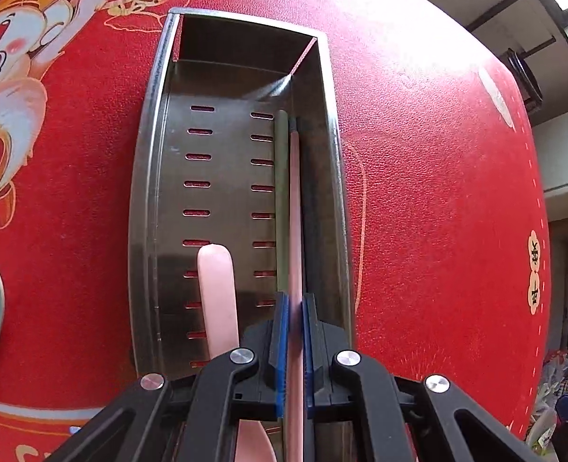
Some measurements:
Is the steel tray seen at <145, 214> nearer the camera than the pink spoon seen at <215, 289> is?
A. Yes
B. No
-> A.
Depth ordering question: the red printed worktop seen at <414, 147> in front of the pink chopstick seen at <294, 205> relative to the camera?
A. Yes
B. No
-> B.
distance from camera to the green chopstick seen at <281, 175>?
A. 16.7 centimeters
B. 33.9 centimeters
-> A.
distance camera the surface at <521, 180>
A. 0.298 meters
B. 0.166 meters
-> A.
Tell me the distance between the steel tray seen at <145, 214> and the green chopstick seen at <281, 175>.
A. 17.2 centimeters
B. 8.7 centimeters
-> B.
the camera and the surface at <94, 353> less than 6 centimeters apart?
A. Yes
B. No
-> B.
